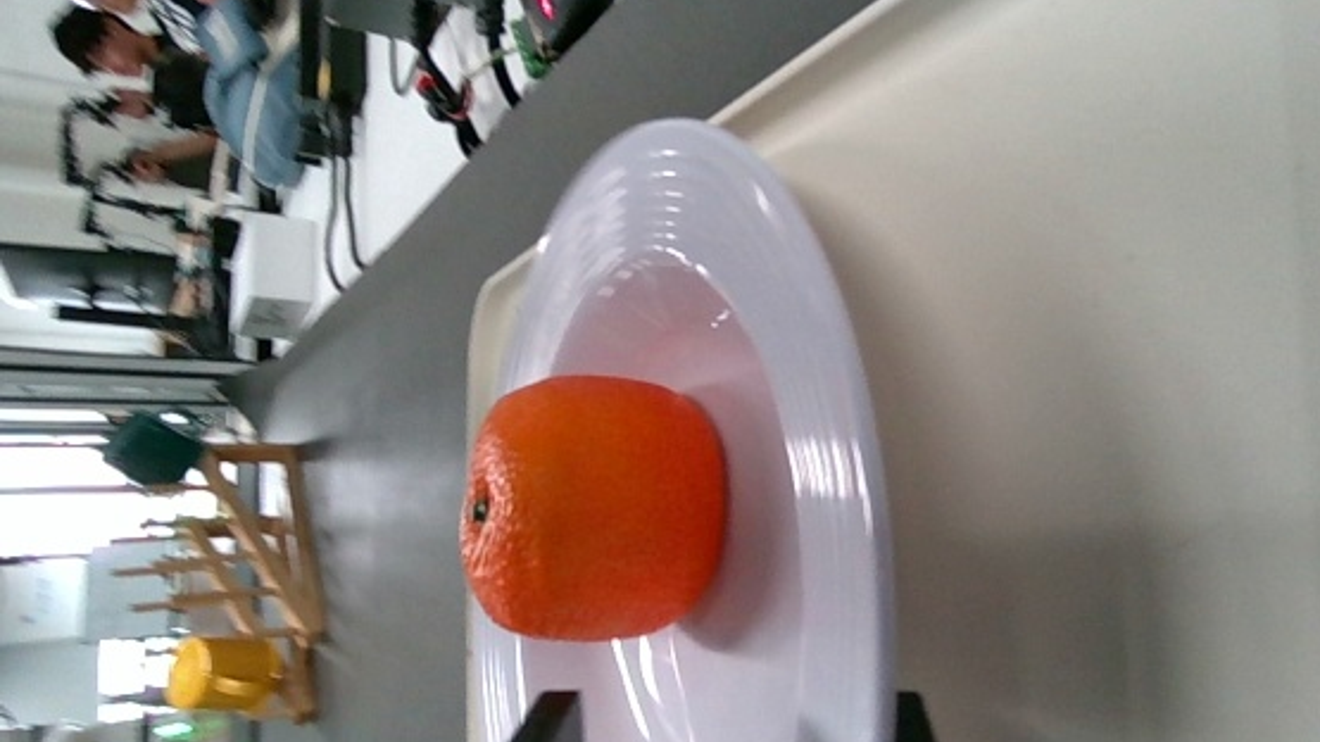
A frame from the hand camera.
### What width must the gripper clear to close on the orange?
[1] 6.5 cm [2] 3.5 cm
[1]

